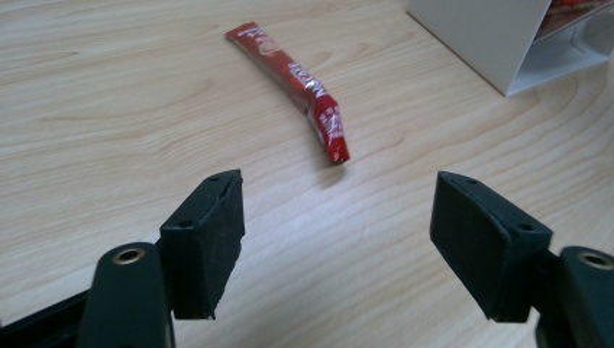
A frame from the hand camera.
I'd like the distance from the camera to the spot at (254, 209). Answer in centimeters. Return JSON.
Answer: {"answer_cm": 16.0}
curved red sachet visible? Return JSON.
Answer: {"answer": true}
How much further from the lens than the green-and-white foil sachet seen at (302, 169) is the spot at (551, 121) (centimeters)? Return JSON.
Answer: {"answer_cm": null}
